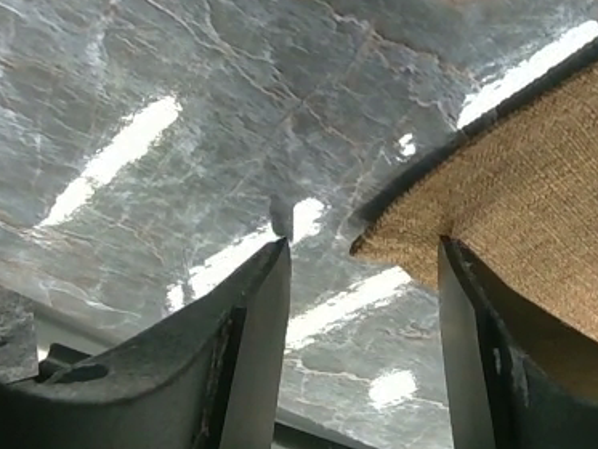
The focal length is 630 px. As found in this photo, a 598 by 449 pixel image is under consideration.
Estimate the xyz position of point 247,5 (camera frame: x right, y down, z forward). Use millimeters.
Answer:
(-9, -38, 108)

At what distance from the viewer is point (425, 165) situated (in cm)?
13.7

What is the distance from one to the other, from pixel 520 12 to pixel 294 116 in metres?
0.048

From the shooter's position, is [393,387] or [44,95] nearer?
[44,95]

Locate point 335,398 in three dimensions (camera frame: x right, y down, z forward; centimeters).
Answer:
(1.3, 6.0, 22.3)

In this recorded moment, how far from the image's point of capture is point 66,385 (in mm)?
70

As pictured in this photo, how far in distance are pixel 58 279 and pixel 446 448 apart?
167mm

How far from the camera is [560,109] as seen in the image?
0.121 metres

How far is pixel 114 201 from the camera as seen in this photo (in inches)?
5.85

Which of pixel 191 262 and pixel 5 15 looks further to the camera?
pixel 191 262

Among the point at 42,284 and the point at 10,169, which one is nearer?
the point at 10,169

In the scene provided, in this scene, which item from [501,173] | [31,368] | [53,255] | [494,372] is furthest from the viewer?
[31,368]

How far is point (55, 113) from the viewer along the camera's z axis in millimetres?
129

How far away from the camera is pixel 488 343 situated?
8.8 centimetres

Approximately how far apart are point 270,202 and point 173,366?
0.231 ft

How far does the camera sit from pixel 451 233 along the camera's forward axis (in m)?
0.152

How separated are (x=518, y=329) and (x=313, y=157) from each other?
0.061m

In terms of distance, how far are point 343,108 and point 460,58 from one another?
0.025 m

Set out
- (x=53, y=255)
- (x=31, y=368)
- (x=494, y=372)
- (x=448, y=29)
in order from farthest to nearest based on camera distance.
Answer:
(x=31, y=368) > (x=53, y=255) > (x=448, y=29) > (x=494, y=372)

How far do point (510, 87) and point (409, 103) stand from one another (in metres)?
0.020

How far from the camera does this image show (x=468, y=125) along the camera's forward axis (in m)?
0.127

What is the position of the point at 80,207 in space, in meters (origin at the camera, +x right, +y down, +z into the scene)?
(-0.050, -0.004, 0.151)

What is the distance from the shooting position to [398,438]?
0.249 metres
